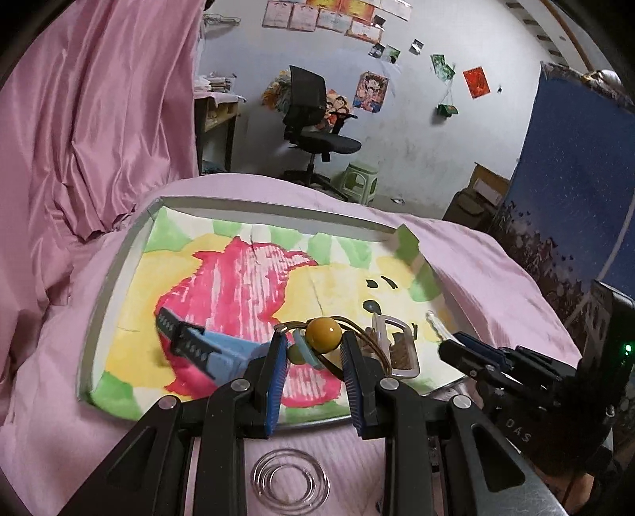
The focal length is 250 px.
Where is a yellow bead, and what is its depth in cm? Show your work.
Position in the image: (322, 334)
Edge pixels: (305, 330), (341, 339)
Apparent size = sqrt((341 - 305)^2 + (339 - 330)^2) = 37 px
True size: about 1.7 cm
Depth = focal length * true size / apparent size = 250 * 1.7 / 37 = 11.5 cm
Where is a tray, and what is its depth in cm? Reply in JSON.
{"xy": [115, 278], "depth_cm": 15.3}
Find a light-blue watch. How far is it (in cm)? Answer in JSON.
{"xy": [222, 349], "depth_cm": 12.4}
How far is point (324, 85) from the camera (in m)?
1.46
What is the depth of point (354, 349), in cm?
10.3
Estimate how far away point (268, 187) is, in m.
0.44
